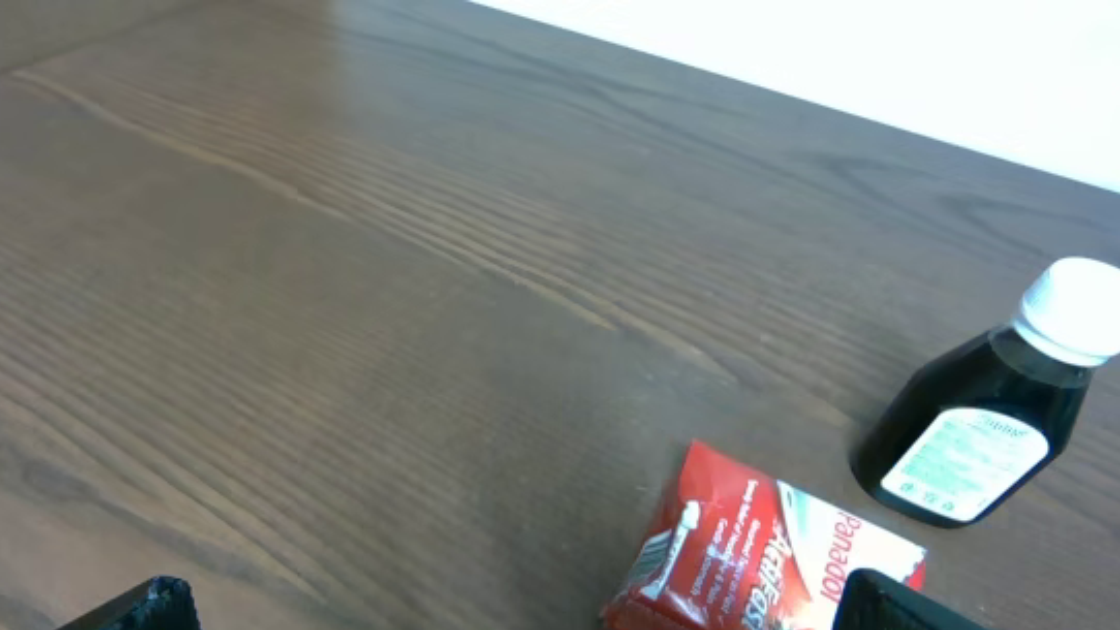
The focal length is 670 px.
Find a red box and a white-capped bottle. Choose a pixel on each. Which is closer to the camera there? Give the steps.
Red box: at (728, 600), depth ≈ 20.6 cm
White-capped bottle: at (976, 424), depth ≈ 23.1 cm
Comparison: 20.6 < 23.1
Closer: red box
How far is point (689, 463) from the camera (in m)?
0.243
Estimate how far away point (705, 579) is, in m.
0.209
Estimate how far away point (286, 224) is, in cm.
36.8
